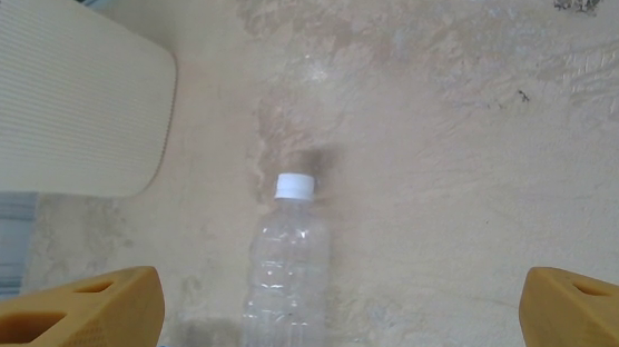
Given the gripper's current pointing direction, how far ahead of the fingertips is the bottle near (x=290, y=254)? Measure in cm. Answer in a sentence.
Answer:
Along the tool axis, the bottle near (x=290, y=254) sits beyond the tool tip by 18.2 centimeters.
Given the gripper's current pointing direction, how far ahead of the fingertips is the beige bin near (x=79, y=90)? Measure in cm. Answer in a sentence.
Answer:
Along the tool axis, the beige bin near (x=79, y=90) sits beyond the tool tip by 34.2 centimeters.
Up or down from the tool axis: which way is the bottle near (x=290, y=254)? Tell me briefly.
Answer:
The gripper should go down.
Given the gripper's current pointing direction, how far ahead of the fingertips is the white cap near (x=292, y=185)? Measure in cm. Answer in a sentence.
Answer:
Along the tool axis, the white cap near (x=292, y=185) sits beyond the tool tip by 22.3 centimeters.
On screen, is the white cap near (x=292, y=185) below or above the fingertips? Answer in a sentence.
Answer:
The white cap near (x=292, y=185) appears above the fingertips in the picture.
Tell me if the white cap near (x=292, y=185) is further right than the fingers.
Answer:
no
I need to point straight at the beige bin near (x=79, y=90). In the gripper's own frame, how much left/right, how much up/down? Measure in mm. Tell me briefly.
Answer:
The gripper should go 268 millimeters left and 91 millimeters down.
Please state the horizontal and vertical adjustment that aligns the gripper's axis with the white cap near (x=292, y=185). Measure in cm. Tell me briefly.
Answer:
It's 4.0 centimeters left and 12.4 centimeters down.
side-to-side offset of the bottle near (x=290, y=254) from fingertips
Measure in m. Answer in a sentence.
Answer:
Seen from the wrist camera, the bottle near (x=290, y=254) is offset from the fingertips by 0.039 meters left.
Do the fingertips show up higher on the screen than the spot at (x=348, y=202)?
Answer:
No.
